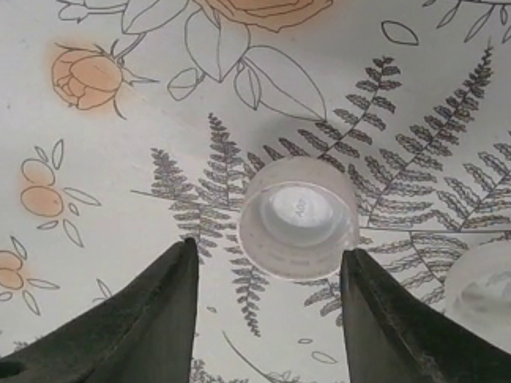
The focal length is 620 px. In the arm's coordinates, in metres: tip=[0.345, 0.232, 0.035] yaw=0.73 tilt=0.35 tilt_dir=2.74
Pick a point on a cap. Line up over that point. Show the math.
Cap: at (298, 216)
Where the gripper would land: (275, 231)
Offset right in the picture ≈ 0.005 m
Offset up in the picture ≈ 0.002 m
Picture right, in the arm's axes = (cos(yaw), sin(yaw)) = (cos(0.73), sin(0.73)) = (0.745, 0.667)
Picture up, in the arm's axes = (-sin(yaw), cos(yaw)) = (-0.667, 0.745)
Move = offset right × picture right + offset up × picture up = 0.005 × (0.745, 0.667) + 0.002 × (-0.667, 0.745) = (0.002, 0.005) m
New position = tip + move = (0.345, 0.232) + (0.002, 0.005) = (0.347, 0.237) m
Distance to move = √(0.002² + 0.005²) = 0.005 m
Lined up already (within 0.02 m)? 0.005 < 0.02, so yes
